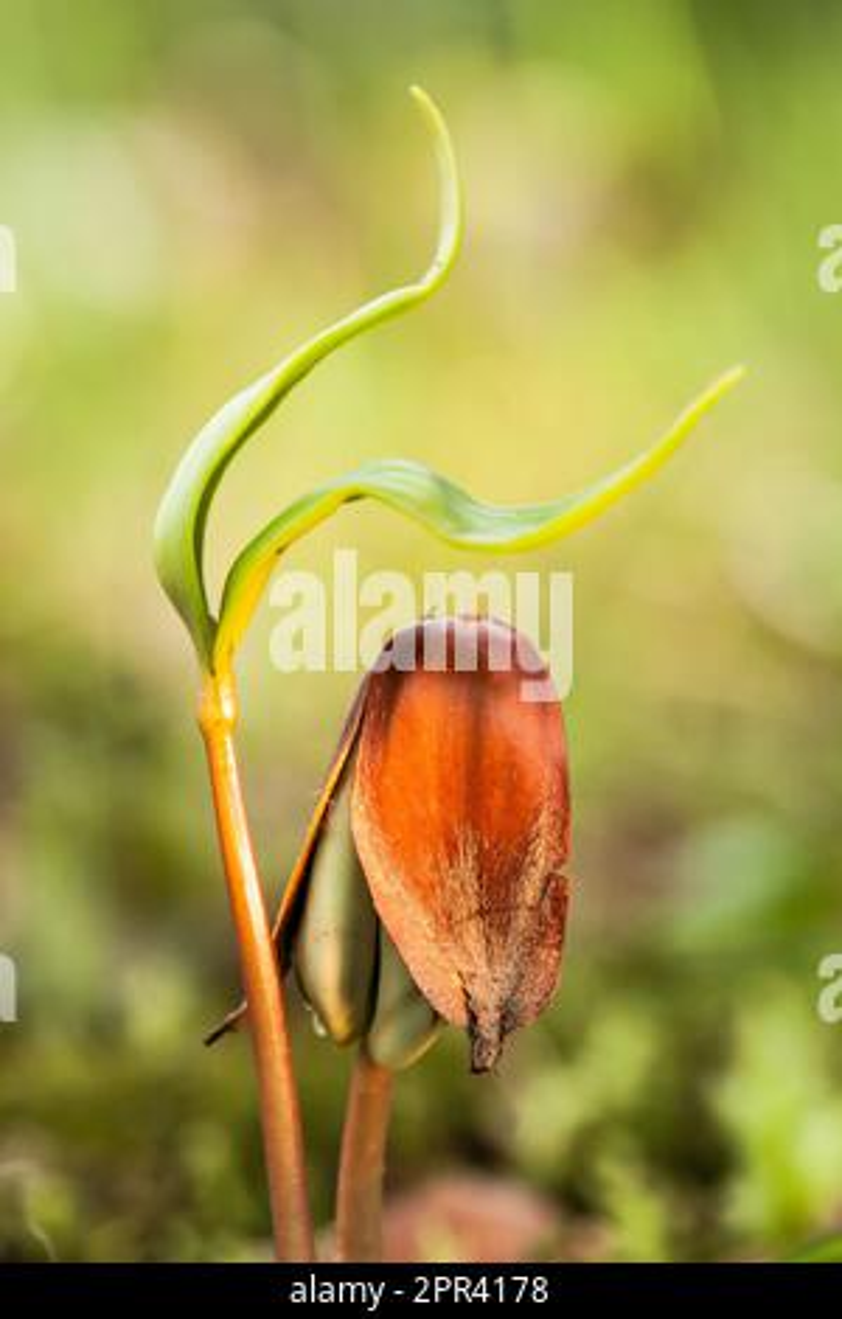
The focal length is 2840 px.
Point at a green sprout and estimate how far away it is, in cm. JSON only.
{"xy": [248, 593], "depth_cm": 9.5}
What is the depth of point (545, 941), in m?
0.10
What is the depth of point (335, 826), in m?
0.10
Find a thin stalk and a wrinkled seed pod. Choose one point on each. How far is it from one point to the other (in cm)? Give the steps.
Thin stalk: pixel (256, 980), depth ≈ 9.7 cm
Wrinkled seed pod: pixel (464, 820), depth ≈ 9.4 cm
Gap across the image ≈ 0.9 cm
Depth gap = 9.7 - 9.4 = 0.3 cm
Total distance = √(gap across the image² + depth gap²) = √(0.9² + 0.3²) = 0.9 cm
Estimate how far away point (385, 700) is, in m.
0.10
